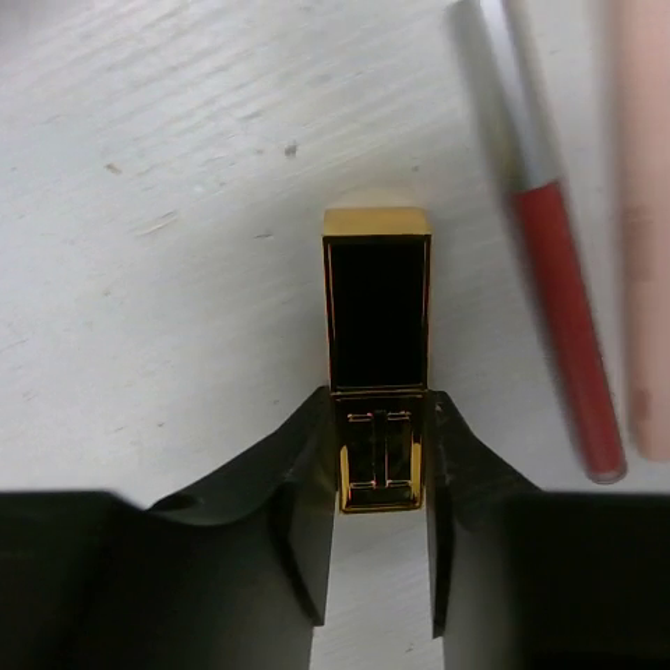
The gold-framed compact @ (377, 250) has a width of 23 millimetres.
